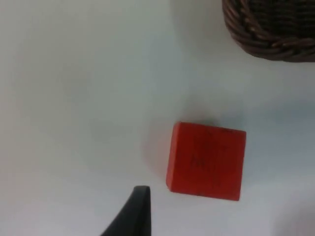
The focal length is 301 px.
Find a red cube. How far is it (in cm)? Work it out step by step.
Location: (206, 160)
Edges: (201, 195), (211, 126)
Size in the image = √((211 - 201)² + (195 - 126)²) = 70 px
Physical size ≈ 4.9 cm
Distance = focal length · physical size / size in the image = 301 · 4.9 / 70 = 21.1 cm
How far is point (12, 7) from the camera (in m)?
0.262
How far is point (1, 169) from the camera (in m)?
0.249
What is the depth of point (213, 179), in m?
0.208
